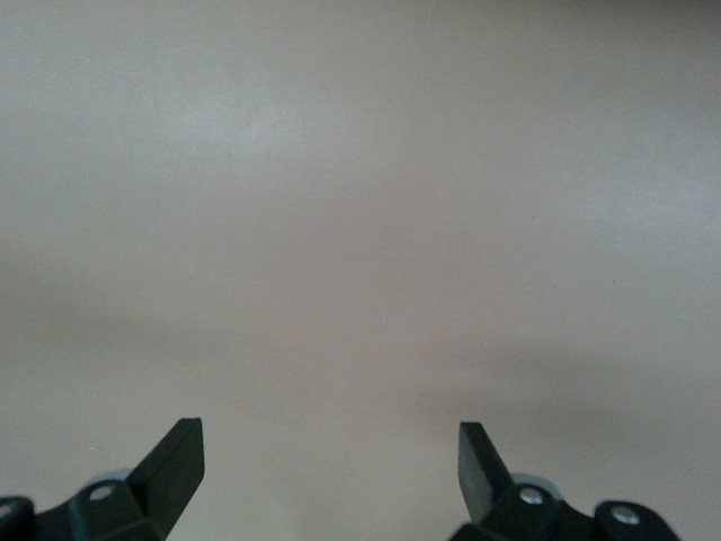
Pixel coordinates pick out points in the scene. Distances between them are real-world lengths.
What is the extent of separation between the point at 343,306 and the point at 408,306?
8.5 centimetres

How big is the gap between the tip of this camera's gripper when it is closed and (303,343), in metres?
0.43

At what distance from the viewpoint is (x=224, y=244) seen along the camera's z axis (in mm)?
572

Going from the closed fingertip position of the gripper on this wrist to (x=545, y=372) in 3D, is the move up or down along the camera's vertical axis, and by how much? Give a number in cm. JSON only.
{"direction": "down", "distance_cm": 7.0}

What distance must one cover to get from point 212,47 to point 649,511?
0.61 meters

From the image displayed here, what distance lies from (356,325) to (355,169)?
7.86 inches

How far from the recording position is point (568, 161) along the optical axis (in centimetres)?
52.5

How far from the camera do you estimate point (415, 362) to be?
0.57 meters

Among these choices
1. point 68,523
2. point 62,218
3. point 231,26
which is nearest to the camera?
point 68,523

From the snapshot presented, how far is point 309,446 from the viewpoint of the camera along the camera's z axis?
603 mm

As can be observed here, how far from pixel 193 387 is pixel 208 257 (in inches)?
7.26

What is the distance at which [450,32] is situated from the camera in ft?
1.69

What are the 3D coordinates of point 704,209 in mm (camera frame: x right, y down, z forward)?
(411, -76, 520)

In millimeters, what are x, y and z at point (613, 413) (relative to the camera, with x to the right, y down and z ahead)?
(325, 183, 562)

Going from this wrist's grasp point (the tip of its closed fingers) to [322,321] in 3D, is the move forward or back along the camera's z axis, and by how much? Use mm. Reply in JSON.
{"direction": "forward", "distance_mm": 412}

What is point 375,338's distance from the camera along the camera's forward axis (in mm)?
574

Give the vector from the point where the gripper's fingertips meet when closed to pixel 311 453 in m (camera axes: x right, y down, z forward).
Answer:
(-0.061, 0.193, 0.441)

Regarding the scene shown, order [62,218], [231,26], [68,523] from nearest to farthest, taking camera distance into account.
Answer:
[68,523] → [231,26] → [62,218]

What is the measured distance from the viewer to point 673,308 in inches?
21.18

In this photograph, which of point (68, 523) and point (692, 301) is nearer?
point (68, 523)

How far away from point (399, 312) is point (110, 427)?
1.471 feet

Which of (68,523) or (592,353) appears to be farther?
(592,353)

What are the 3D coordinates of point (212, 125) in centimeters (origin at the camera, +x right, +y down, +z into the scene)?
(-19.2, -18.6, 55.2)

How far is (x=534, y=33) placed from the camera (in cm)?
50.7

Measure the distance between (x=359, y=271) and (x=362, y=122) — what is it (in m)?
0.18

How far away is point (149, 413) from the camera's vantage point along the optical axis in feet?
2.02
